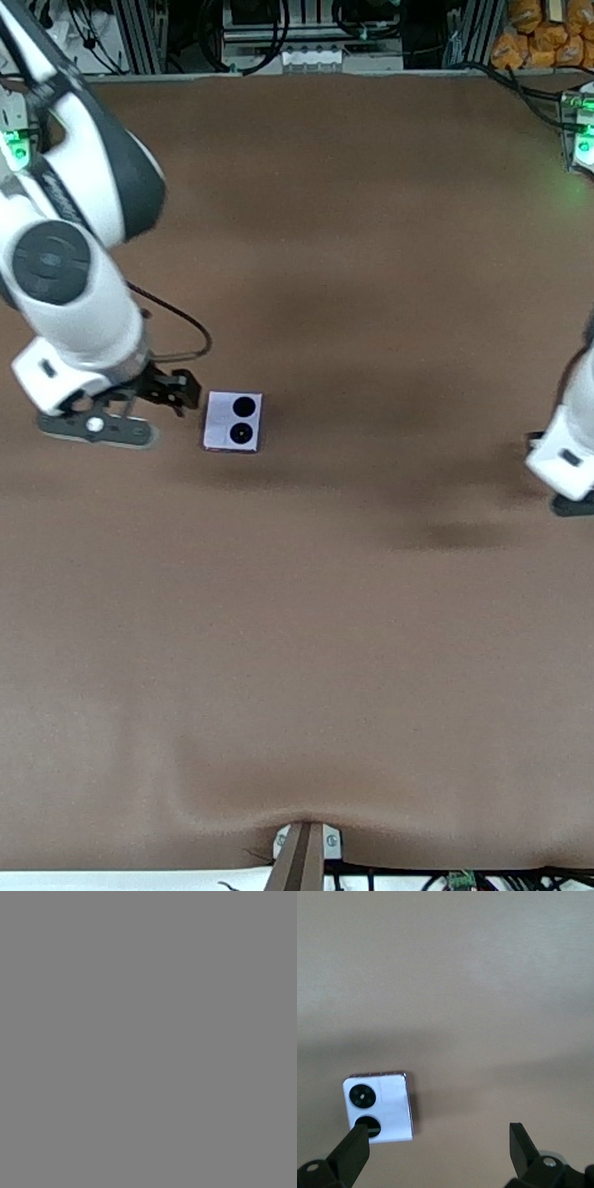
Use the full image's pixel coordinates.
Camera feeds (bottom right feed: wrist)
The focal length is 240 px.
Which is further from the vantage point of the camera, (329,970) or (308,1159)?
(308,1159)

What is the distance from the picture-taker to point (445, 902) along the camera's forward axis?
0.834ft

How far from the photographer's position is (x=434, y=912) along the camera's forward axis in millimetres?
256

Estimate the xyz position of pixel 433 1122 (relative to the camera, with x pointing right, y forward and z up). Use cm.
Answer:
(-1.5, 29.9, -10.3)

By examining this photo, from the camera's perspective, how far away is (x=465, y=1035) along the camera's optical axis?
27.8cm

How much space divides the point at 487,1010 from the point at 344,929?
180mm

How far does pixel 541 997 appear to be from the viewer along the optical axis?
267 mm

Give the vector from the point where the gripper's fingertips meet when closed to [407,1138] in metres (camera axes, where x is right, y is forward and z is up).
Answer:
(-0.040, 0.121, -0.057)

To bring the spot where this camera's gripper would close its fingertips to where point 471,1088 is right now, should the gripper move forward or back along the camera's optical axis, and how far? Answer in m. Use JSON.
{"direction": "forward", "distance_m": 0.126}

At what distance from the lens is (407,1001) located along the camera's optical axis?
10.79 inches

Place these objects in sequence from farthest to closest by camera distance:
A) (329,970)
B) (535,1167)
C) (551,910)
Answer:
(329,970) > (551,910) > (535,1167)

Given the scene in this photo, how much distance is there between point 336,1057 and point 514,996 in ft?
0.725

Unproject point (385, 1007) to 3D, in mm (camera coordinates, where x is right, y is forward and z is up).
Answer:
(-68, 276, 37)

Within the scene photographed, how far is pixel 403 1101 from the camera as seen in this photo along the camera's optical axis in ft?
0.908

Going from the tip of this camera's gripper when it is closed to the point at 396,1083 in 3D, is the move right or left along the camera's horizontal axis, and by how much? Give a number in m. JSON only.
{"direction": "left", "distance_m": 0.051}

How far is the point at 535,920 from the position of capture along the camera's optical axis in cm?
25.3

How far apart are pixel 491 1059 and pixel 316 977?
0.221 metres

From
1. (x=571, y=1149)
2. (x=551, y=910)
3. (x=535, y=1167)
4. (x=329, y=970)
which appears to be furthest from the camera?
(x=571, y=1149)

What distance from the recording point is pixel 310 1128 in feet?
1.007

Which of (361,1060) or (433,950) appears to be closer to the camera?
(433,950)

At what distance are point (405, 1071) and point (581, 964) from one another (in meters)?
0.236

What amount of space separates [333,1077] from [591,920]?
344mm

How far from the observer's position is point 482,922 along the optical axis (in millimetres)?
256

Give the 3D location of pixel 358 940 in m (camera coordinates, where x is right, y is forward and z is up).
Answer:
(-0.095, 0.265, 0.108)

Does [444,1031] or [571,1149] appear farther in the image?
[571,1149]

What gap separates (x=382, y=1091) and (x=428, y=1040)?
0.257 ft

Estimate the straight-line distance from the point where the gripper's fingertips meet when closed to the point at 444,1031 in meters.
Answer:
0.134
